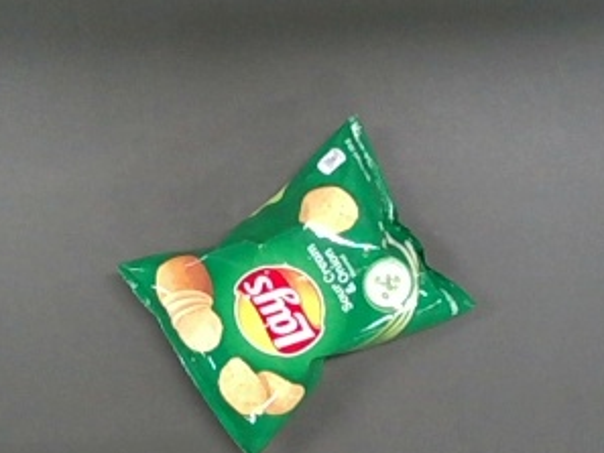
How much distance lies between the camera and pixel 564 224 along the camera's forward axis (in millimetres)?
575

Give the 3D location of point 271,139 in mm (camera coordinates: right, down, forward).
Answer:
(-22, -63, 581)

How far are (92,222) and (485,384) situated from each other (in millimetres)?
308

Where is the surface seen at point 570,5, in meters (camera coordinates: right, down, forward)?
(0.186, -0.154, 0.570)

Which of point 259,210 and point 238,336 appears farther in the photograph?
point 259,210

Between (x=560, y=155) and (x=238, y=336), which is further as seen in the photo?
(x=560, y=155)

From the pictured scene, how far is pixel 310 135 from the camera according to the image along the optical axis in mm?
580

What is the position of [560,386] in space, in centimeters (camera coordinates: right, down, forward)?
(18.5, 11.6, 58.0)

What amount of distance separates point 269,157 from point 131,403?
0.208 meters

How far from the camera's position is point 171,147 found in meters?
0.583

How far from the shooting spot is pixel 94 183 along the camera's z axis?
58.4cm

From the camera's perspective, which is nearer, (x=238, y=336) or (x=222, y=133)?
(x=238, y=336)

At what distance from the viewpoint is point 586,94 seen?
573mm

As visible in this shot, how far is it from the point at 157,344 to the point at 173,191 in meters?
0.113

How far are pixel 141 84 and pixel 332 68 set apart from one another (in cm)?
13.8

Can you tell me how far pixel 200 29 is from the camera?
0.578 metres

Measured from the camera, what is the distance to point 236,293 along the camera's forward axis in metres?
0.529

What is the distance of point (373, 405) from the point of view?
584mm

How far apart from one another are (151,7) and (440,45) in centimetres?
20.7

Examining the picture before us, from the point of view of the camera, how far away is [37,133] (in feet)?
1.914

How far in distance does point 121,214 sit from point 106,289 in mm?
56
